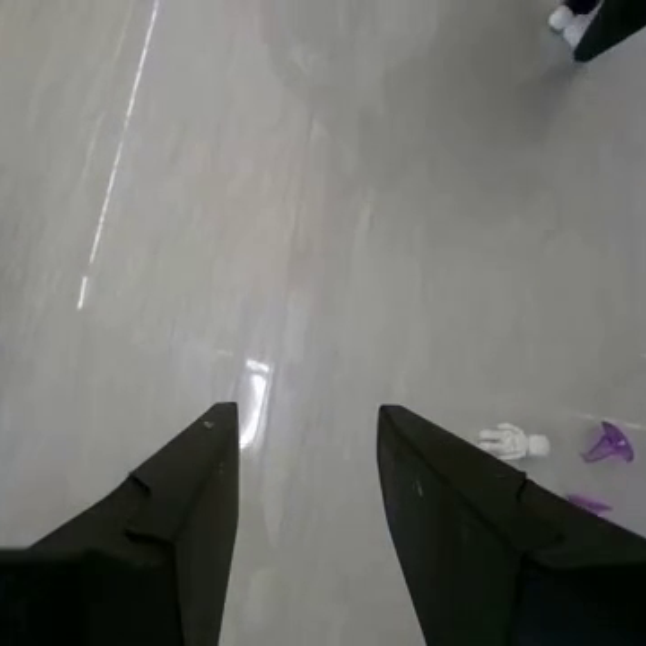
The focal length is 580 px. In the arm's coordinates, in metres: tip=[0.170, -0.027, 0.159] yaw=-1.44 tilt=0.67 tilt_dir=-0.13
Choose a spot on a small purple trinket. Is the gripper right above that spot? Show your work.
Small purple trinket: at (614, 445)
Where the gripper would land: (210, 474)
Offset right in the picture ≈ 0.218 m
Offset up in the picture ≈ 0.016 m
Picture right, in the arm's axes = (cos(yaw), sin(yaw)) = (cos(-1.44), sin(-1.44)) = (0.130, -0.991)
Picture up, in the arm's axes = (-sin(yaw), cos(yaw)) = (0.991, 0.130)
Move = offset right * picture right + offset up * picture up = 0.218 * (0.130, -0.991) + 0.016 * (0.991, 0.130) = (0.044, -0.214) m
Goal = tip + move = (0.170, -0.027) + (0.044, -0.214) = (0.214, -0.241) m
Length of the move = sqrt(0.044^2 + (-0.214)^2) = 0.218 m
Lined up (within 0.02 m)? 0.218 >= 0.02, so no
